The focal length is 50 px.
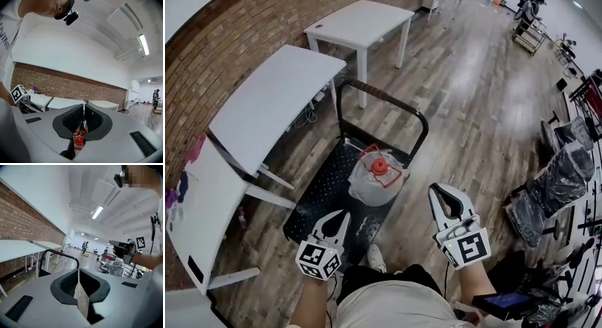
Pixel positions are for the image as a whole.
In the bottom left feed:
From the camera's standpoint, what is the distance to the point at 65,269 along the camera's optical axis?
1563 mm

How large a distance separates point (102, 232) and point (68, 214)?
2988mm

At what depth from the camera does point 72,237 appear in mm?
5251

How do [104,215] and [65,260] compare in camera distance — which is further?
[104,215]

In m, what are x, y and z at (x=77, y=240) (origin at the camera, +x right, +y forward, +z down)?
(-0.471, 5.265, -0.725)

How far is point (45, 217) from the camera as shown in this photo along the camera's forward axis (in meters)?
0.945

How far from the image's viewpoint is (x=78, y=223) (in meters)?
3.701

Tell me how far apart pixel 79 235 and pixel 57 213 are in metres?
3.943

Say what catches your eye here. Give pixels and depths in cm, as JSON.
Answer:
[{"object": "cart handle", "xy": [60, 254], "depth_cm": 55.8}]

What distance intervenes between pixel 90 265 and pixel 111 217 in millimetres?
3485

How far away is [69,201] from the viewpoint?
173.8 cm

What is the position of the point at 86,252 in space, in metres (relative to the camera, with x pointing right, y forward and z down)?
(0.570, 5.160, 0.670)

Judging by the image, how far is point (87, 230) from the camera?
379.2 centimetres

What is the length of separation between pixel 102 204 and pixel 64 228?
2.227 m

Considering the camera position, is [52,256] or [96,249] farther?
[96,249]

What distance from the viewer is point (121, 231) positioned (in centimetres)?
395.8

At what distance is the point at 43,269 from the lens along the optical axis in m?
1.064

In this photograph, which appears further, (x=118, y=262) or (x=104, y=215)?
(x=104, y=215)
